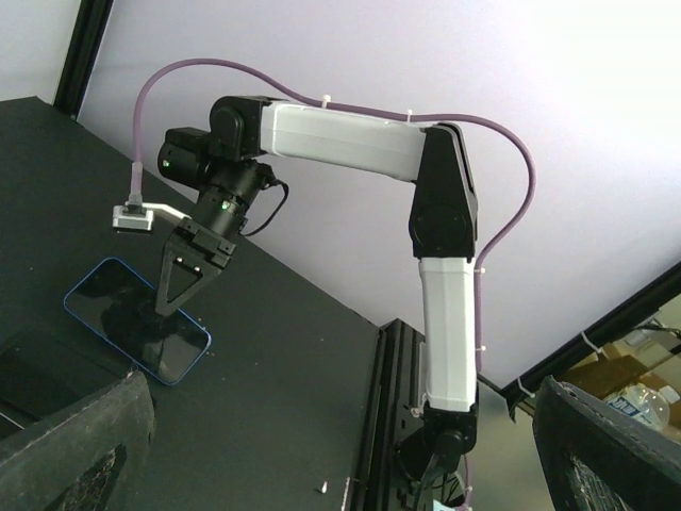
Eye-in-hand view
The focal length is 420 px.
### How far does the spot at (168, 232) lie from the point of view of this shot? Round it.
It's 0.63 m away.

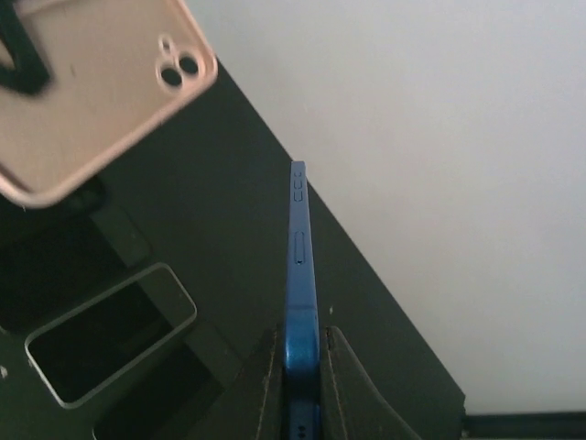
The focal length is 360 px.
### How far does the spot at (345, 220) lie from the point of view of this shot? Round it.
It's 0.62 m away.

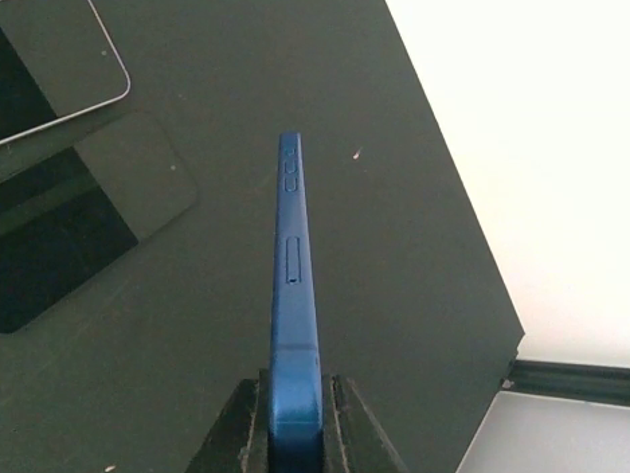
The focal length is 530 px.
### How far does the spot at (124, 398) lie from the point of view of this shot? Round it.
It's 0.30 m away.

